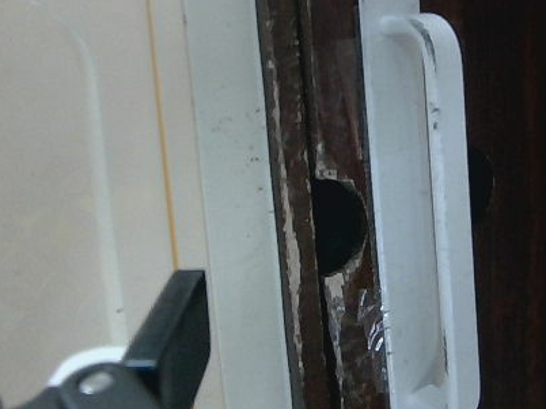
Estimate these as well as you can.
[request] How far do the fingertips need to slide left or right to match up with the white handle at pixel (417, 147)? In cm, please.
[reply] Estimate: 1.3 centimeters right.
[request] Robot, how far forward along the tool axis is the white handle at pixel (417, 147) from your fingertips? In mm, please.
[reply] 102 millimeters from the fingertips.
